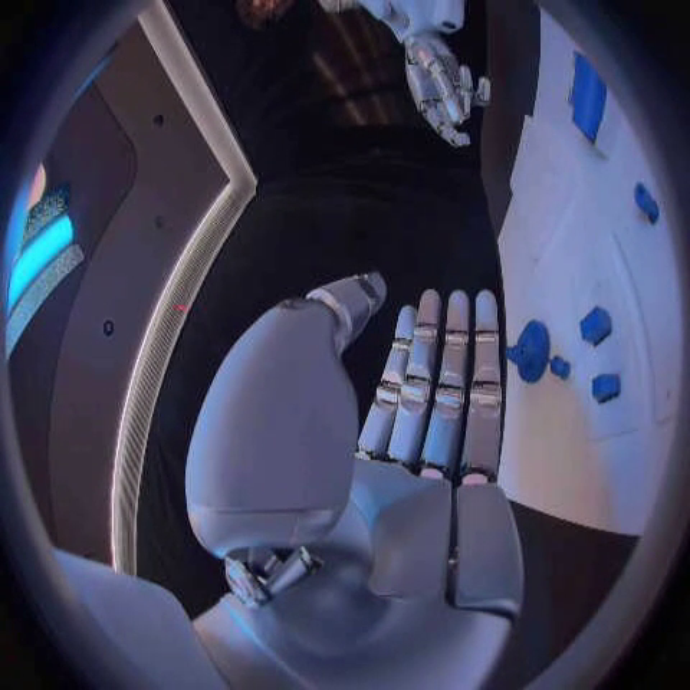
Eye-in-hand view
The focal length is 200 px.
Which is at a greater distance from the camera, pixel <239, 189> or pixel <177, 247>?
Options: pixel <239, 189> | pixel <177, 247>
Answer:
pixel <239, 189>
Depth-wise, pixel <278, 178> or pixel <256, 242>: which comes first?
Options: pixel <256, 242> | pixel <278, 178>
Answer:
pixel <256, 242>
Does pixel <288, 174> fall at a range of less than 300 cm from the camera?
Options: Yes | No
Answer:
Yes
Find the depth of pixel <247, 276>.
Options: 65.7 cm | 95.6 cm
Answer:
95.6 cm
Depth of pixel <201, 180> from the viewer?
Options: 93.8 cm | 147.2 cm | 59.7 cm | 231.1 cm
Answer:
93.8 cm
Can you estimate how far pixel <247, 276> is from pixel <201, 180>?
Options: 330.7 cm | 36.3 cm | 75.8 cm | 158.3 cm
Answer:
75.8 cm
